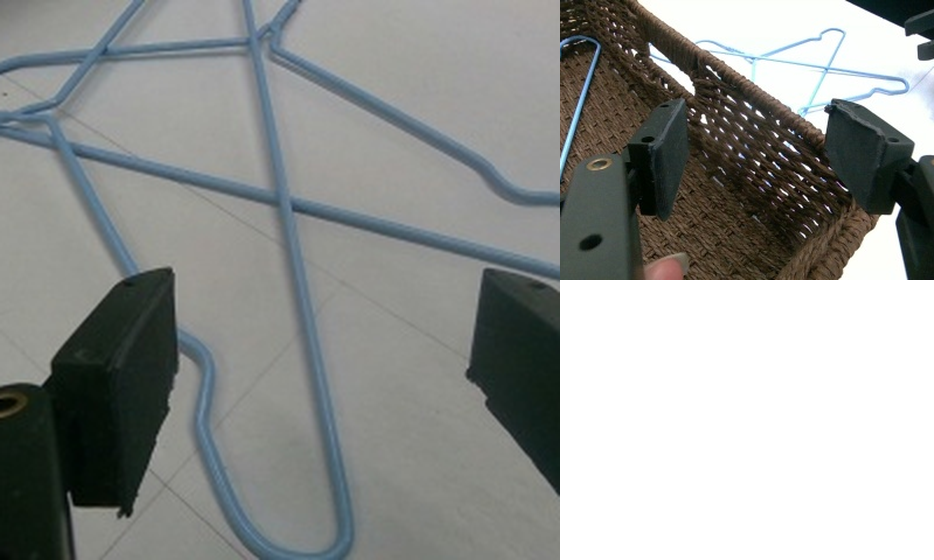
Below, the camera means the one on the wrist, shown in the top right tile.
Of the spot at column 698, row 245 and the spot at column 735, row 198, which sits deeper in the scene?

the spot at column 735, row 198

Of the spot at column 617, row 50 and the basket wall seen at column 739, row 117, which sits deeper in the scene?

the spot at column 617, row 50

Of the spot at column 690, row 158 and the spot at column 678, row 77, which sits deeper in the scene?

the spot at column 678, row 77

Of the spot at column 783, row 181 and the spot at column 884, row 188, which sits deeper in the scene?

the spot at column 783, row 181

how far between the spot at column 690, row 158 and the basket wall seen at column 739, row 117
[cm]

9.3 centimeters

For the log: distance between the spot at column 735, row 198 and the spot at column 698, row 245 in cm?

5.2 centimeters

